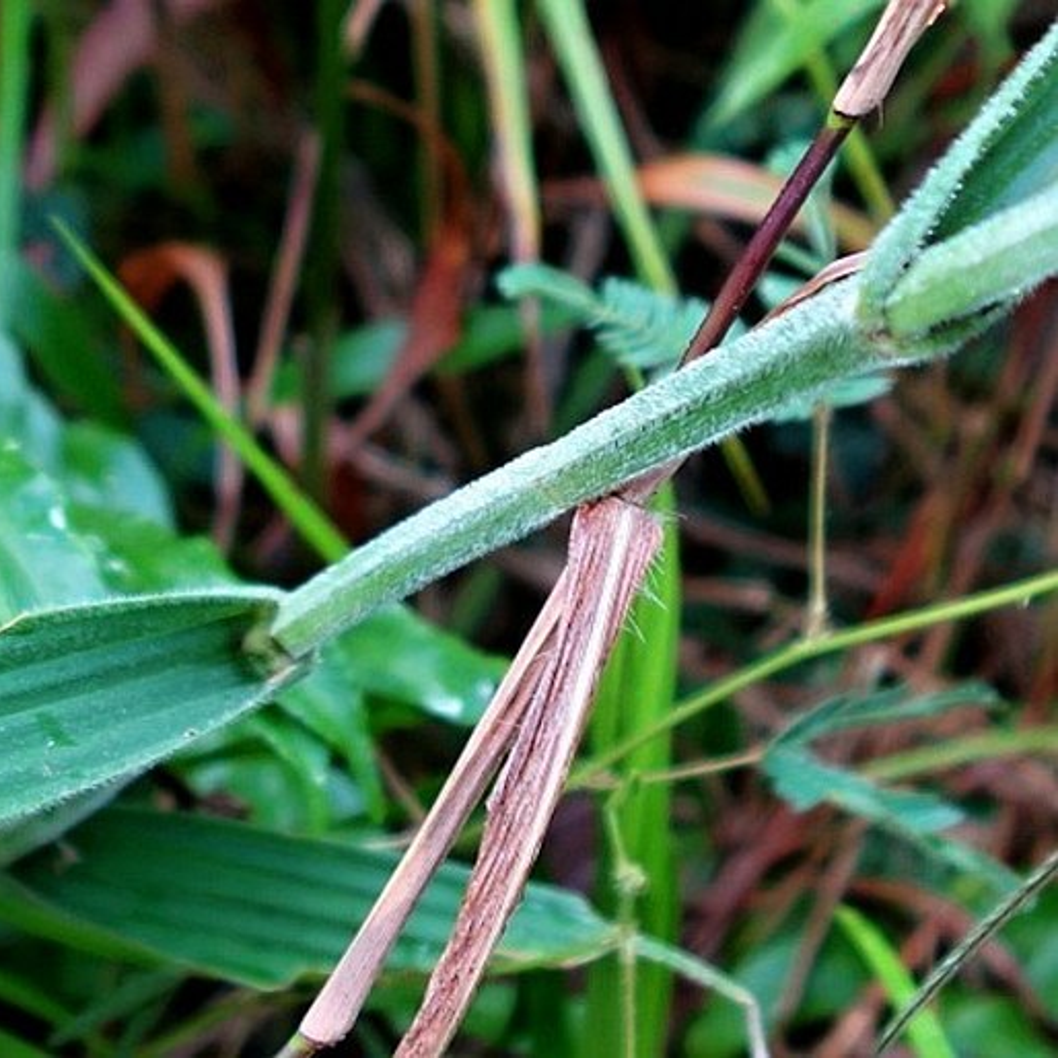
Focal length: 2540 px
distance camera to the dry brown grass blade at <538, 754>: 269 millimetres.
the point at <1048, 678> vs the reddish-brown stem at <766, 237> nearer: The reddish-brown stem at <766, 237>.
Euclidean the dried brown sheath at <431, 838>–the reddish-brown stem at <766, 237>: 77 millimetres.
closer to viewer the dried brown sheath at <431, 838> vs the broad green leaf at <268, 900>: The dried brown sheath.
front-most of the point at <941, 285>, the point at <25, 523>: The point at <941, 285>.
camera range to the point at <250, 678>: 298 millimetres.
